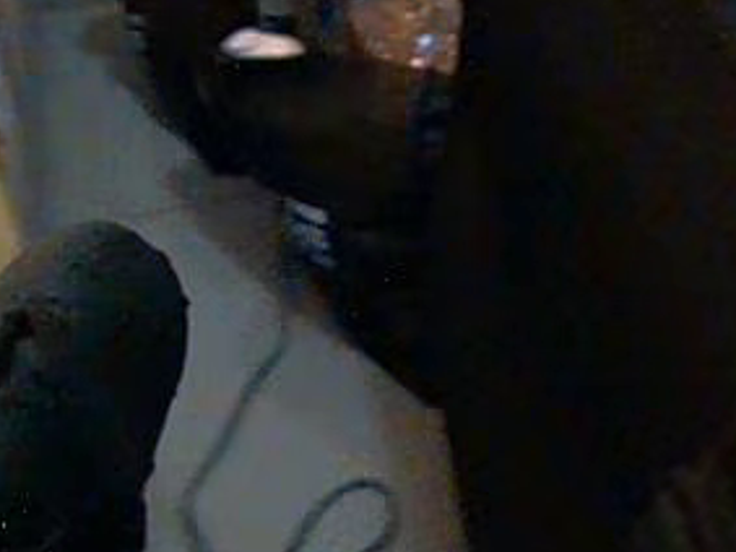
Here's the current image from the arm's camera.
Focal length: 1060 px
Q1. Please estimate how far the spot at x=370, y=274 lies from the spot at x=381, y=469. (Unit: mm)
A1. That's roughly 184 millimeters.

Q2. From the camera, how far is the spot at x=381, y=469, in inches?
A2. 38.7 inches from the camera.

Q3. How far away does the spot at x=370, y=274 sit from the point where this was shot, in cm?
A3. The spot at x=370, y=274 sits about 103.1 centimeters away.

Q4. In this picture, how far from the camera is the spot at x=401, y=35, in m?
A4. Roughly 0.967 meters.

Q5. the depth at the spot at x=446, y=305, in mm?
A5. 891 millimeters from the camera.

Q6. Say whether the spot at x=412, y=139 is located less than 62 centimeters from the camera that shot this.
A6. no

